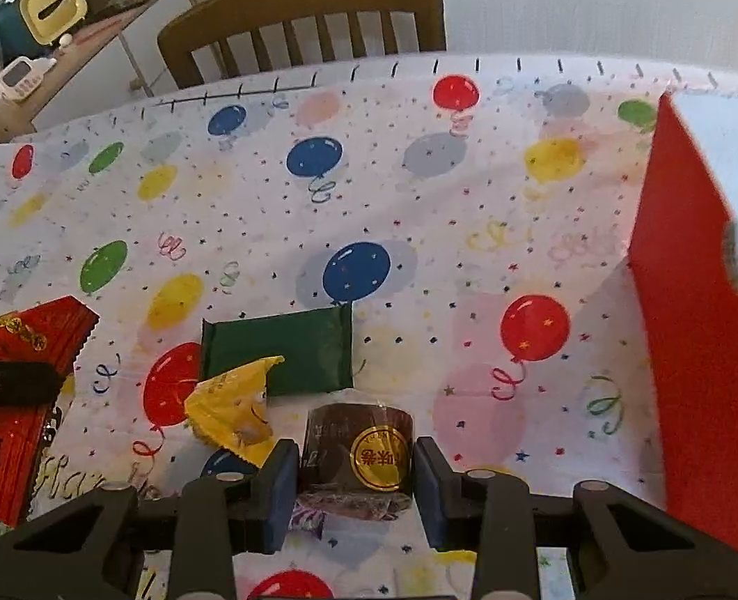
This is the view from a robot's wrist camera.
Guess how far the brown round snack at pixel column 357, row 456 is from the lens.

5.0 inches

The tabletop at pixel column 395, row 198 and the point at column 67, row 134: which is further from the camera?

The point at column 67, row 134

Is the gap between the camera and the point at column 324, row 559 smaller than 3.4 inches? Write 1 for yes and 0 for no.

0

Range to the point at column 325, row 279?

11.8 inches

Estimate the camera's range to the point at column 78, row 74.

26.3 inches

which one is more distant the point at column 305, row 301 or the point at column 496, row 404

The point at column 305, row 301

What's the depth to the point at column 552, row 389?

9.0 inches

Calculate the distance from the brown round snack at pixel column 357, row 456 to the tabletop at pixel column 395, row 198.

9.1 inches

